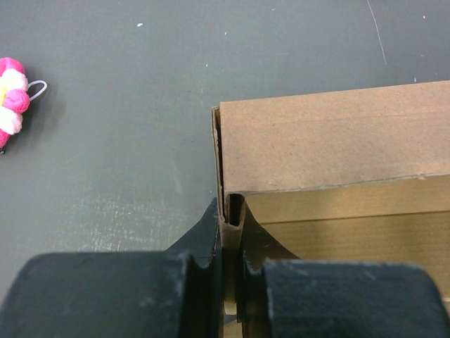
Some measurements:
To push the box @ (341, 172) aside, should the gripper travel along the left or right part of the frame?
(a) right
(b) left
(a) right
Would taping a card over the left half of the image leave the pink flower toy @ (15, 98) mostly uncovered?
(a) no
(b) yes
(a) no
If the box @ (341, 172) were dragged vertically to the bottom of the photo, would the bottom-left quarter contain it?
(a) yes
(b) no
(b) no
